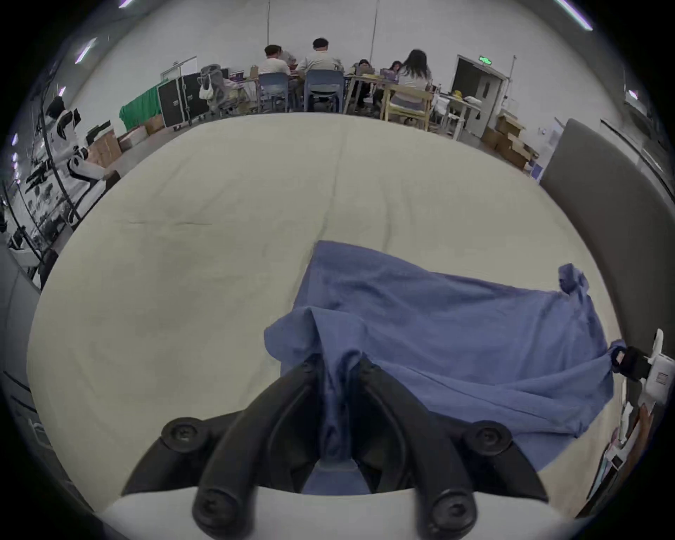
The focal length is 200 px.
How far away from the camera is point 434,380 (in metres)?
0.145

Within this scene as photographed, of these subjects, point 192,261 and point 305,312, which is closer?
point 305,312

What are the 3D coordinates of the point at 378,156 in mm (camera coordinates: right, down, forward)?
(98, -277, 425)

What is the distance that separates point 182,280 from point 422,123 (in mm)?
2843

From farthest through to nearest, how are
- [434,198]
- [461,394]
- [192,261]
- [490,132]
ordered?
1. [490,132]
2. [434,198]
3. [192,261]
4. [461,394]

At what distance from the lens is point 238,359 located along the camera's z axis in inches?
6.04

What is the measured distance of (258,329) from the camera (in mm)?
173

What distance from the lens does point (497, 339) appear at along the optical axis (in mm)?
167

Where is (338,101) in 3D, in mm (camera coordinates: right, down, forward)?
(7, -2212, 1989)

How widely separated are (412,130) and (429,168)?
17.86 inches

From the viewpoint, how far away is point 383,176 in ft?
1.182

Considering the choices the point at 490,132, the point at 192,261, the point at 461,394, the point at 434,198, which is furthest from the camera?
the point at 490,132

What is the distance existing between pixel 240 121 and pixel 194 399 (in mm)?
1020

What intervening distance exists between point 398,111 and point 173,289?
262.7 cm

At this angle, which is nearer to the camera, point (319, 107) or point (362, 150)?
point (362, 150)

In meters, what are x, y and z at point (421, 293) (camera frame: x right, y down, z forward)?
(0.085, 0.022, 0.190)

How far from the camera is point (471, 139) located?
11.835 feet

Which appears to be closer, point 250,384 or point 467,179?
point 250,384

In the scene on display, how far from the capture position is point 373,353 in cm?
15.7

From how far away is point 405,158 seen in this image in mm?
438

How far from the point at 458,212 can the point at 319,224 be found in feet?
0.843

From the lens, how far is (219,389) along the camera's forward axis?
135mm

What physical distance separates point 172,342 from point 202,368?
0.049m
